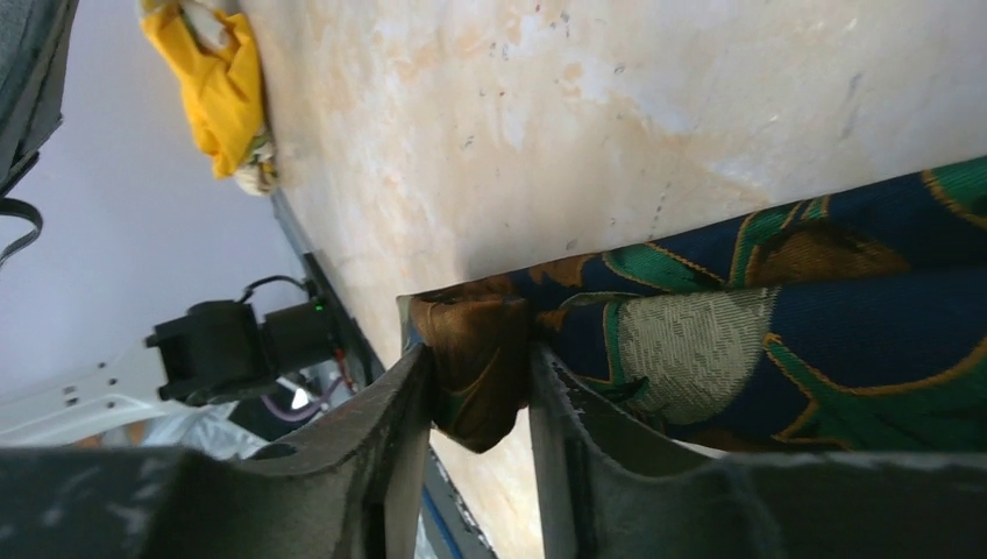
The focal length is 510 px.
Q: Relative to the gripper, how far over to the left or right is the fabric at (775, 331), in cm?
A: right 4.9
